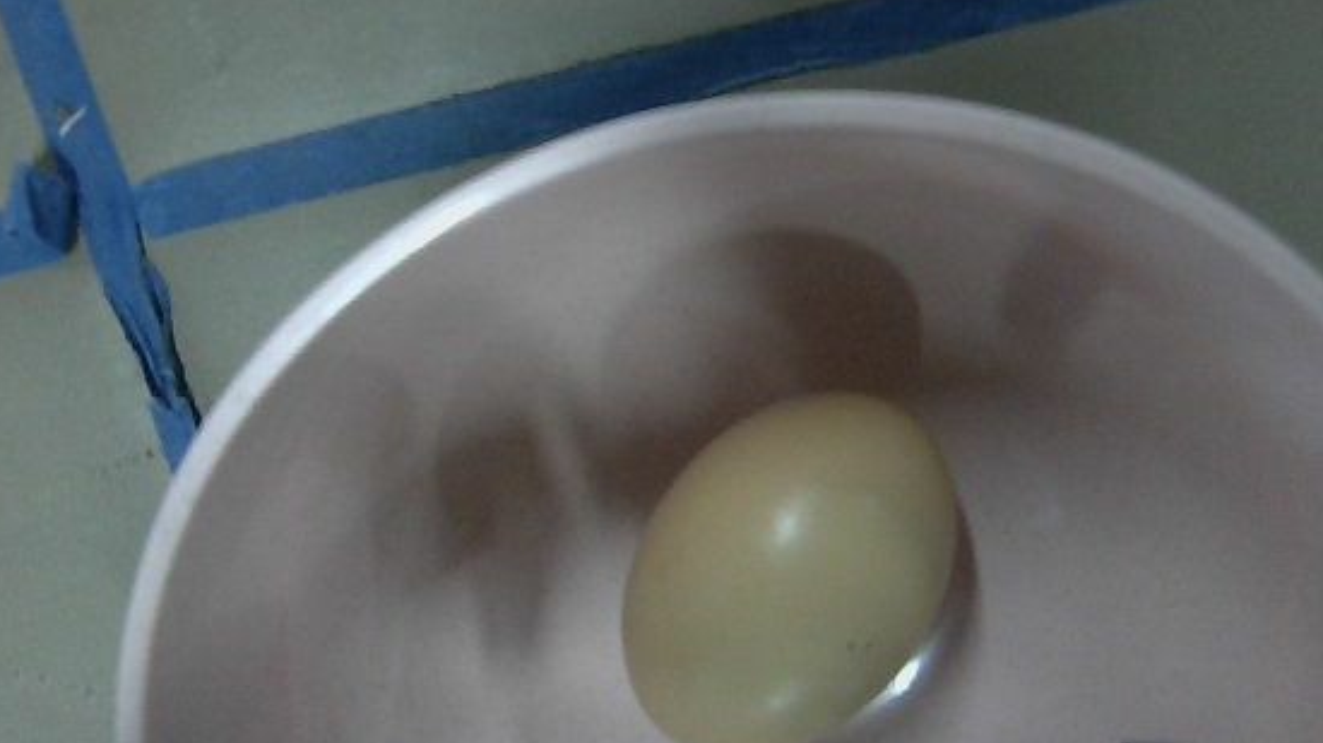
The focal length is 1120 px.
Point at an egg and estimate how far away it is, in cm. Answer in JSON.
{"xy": [787, 580], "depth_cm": 14.9}
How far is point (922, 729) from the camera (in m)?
0.184
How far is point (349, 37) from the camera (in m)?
0.170
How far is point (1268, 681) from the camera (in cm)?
14.1
